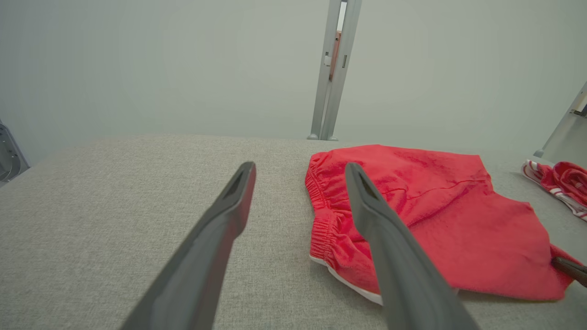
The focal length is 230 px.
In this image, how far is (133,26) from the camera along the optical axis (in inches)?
22.48

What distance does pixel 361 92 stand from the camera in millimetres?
711

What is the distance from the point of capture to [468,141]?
83.4 centimetres

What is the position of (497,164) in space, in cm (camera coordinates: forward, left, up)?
(44.3, -41.9, -1.2)

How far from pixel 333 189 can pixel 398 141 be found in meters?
0.650

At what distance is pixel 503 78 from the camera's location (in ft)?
2.335

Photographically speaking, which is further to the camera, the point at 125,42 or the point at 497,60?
the point at 497,60

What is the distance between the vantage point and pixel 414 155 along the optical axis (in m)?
0.339

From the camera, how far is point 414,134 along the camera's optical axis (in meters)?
0.803

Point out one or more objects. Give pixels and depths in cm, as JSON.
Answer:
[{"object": "garment", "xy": [435, 216], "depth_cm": 24.6}]

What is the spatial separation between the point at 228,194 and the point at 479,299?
25.4 centimetres

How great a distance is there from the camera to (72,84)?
627mm

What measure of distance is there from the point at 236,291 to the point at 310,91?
619 millimetres

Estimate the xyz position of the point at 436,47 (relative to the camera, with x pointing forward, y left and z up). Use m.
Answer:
(0.652, -0.430, 0.331)

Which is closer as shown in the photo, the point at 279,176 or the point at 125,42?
the point at 279,176

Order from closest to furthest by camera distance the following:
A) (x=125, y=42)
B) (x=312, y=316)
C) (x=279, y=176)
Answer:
(x=312, y=316) < (x=279, y=176) < (x=125, y=42)

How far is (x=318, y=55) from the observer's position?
2.138 ft

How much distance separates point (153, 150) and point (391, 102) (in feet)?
2.258
